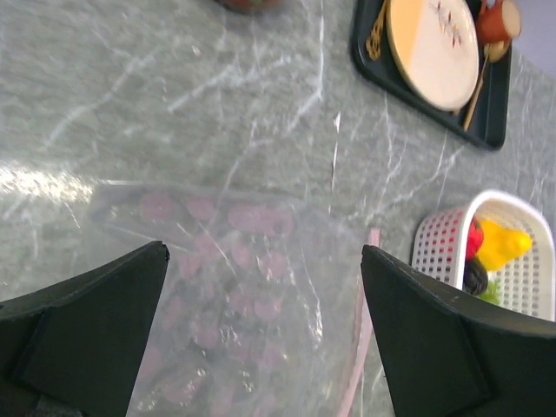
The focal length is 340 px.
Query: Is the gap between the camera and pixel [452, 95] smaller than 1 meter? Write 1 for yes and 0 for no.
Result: 1
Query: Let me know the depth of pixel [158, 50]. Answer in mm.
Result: 299 millimeters.
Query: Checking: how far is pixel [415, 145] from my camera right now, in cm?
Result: 47.6 centimeters.
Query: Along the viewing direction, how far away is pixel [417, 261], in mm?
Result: 440 millimeters.
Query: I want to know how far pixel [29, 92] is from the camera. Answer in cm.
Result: 24.9 centimeters.
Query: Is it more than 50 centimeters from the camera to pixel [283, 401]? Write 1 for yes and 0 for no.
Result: 0
